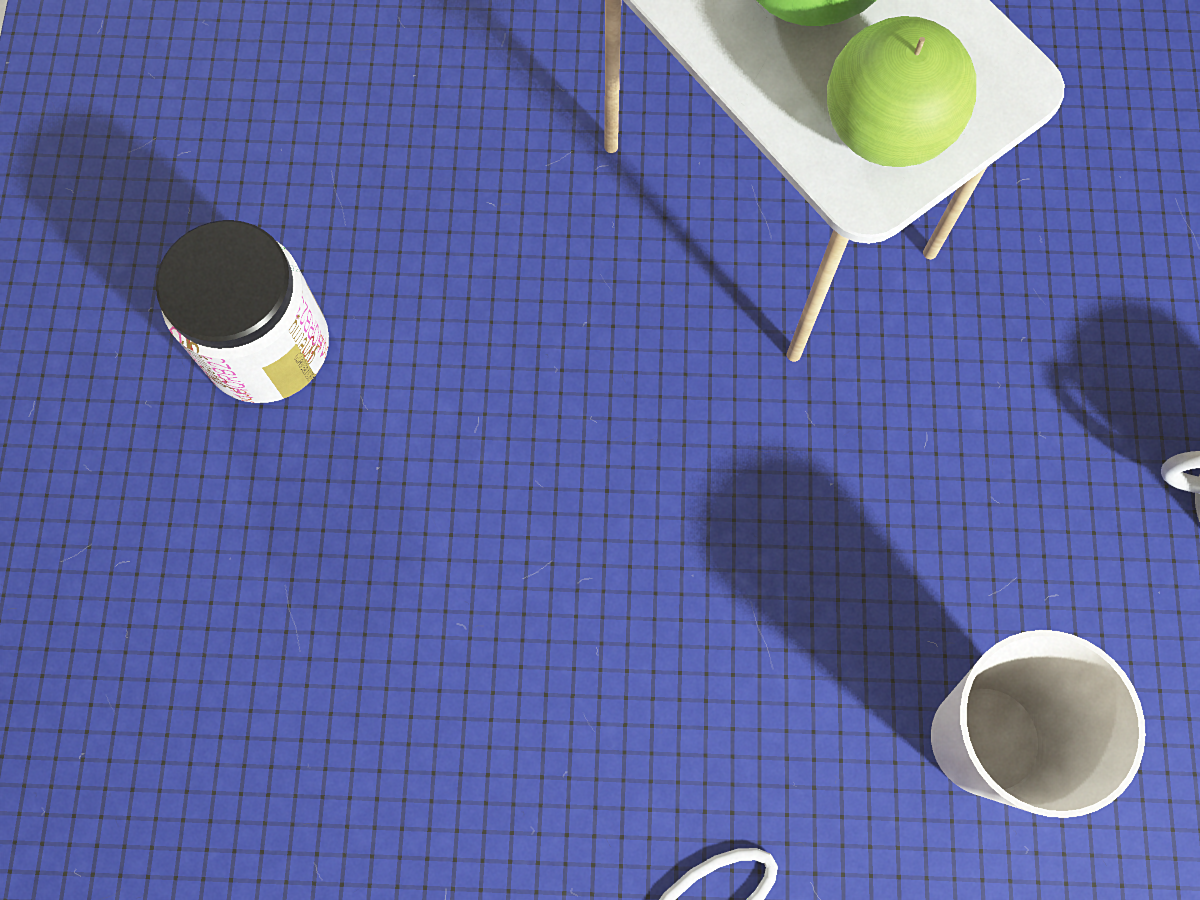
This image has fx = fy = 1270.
The camera is separated from the cup at (1042, 726) by 73 centimeters.
Measured in 3D, the distance from the jar at (242, 310) to the cup at (1042, 726) is 51 centimeters.
Seen from the camera, the jar at (242, 310) lies at a depth of 71 centimeters.
The estimated depth of the surface at (935, 64) from the camera is 57 centimeters.
Looking through the camera, the surface at (934, 725) is about 73 centimeters away.
